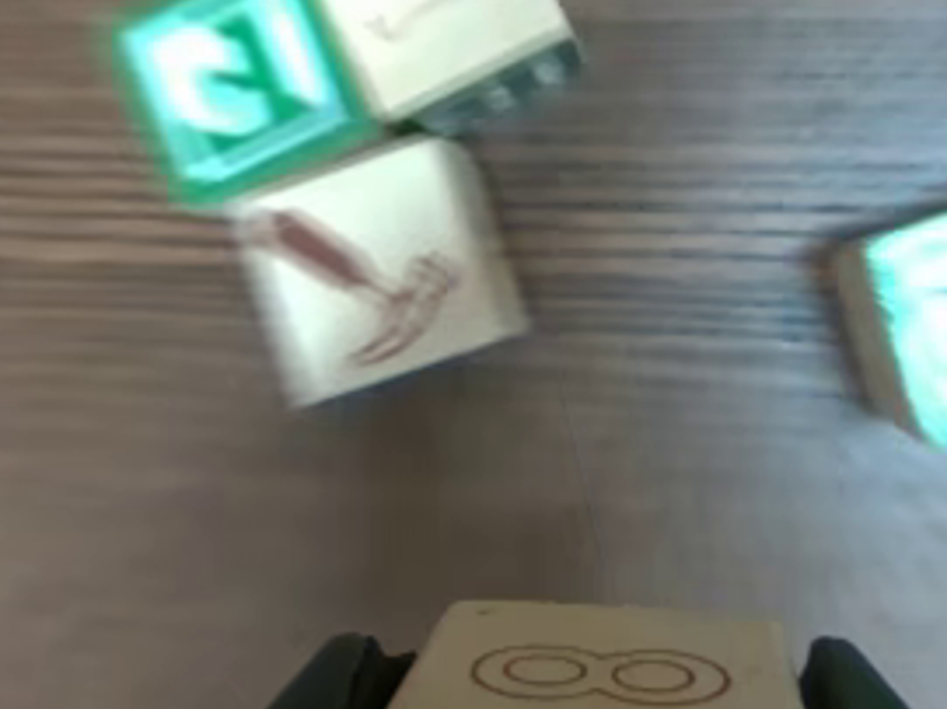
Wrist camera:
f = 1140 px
### What's the z-distance of the hammer-print cube located at [368, 242] from the camera in m?
~0.161 meters

### Is the hammer-print cube located at [368, 242]'s width under 0.06 meters? Answer yes or no.
yes

